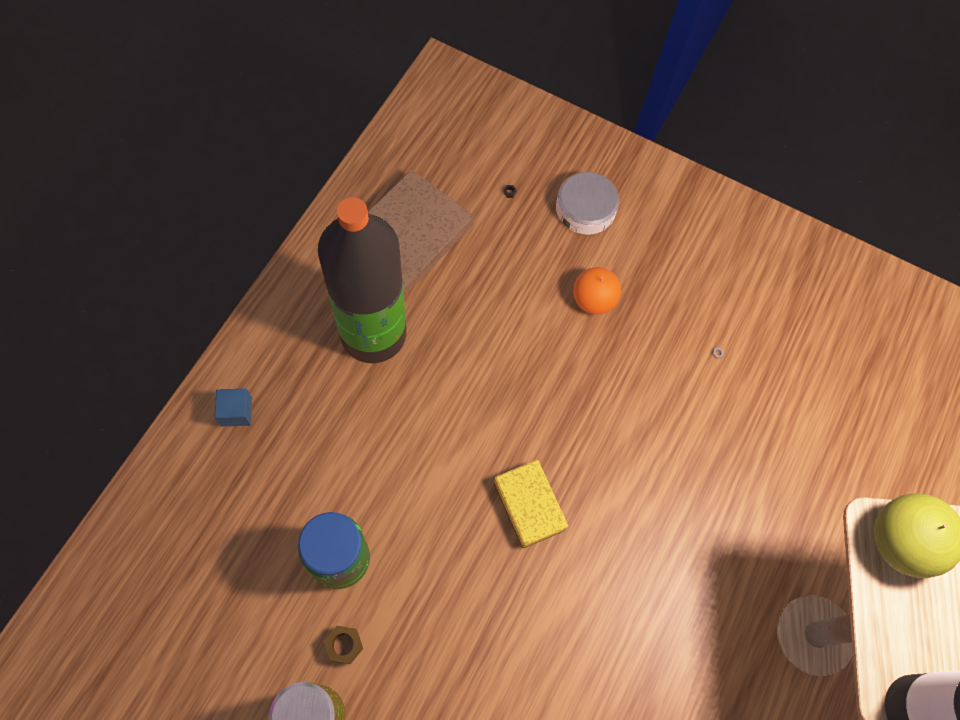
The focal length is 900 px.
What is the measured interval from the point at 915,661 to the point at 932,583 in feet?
0.246

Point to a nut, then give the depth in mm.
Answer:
(331,642), 1022 mm

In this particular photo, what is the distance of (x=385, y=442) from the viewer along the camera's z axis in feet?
3.711

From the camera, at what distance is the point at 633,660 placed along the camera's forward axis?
104.8cm

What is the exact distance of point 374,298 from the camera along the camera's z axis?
39.04 inches

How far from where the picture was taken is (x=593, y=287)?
1160 millimetres

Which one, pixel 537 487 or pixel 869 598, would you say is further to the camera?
pixel 537 487

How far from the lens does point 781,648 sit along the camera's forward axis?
1.057 metres

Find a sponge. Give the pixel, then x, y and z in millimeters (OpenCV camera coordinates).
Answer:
(530, 504), at (61, 174, 1082)

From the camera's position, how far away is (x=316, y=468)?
1.115 meters

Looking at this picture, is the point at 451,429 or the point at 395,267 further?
the point at 451,429

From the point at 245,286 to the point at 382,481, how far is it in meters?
1.264

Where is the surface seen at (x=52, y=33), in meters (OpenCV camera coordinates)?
(-1.190, -0.909, 2.495)

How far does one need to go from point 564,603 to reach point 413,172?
61.1 cm

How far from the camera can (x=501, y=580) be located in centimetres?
107.5

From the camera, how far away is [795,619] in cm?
106.6

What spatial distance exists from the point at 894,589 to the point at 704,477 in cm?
32.1

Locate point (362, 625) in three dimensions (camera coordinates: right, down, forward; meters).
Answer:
(-0.138, 0.311, 1.050)

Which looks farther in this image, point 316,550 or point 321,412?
point 321,412
